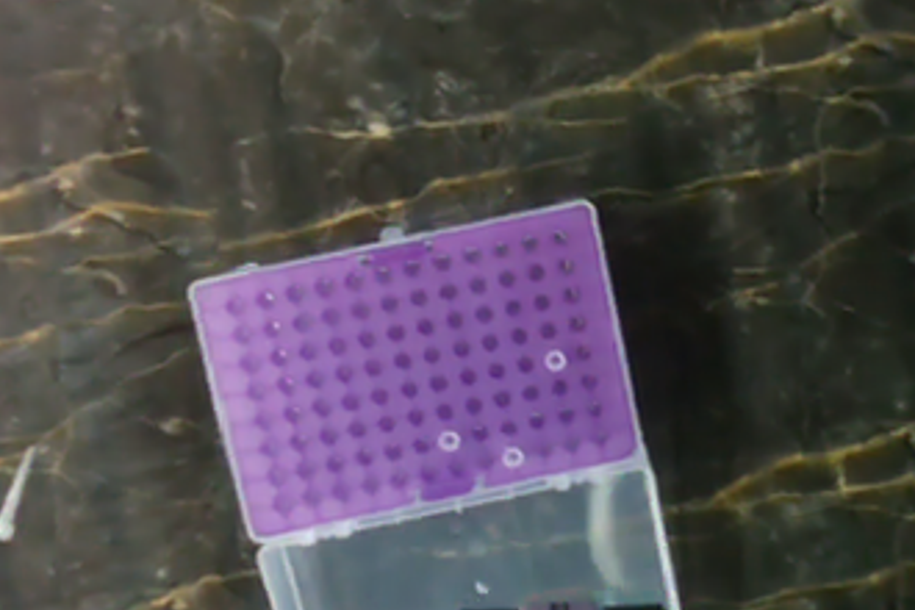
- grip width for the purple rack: 0.080 metres
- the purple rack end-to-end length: 0.122 metres
